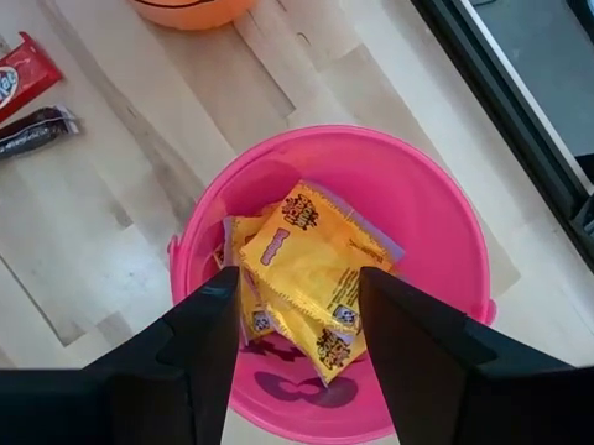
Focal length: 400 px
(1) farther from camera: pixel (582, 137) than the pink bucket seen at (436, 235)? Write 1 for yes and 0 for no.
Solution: 1
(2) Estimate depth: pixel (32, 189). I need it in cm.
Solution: Approx. 26.8 centimeters.
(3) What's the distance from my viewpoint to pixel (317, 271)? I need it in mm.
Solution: Approx. 240 millimeters.
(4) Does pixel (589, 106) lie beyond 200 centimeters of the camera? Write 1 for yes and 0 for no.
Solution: 0
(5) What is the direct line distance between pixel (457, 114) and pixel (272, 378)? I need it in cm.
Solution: Approx. 24.4 centimeters.
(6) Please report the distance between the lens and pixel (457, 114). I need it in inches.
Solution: Approx. 12.8 inches.
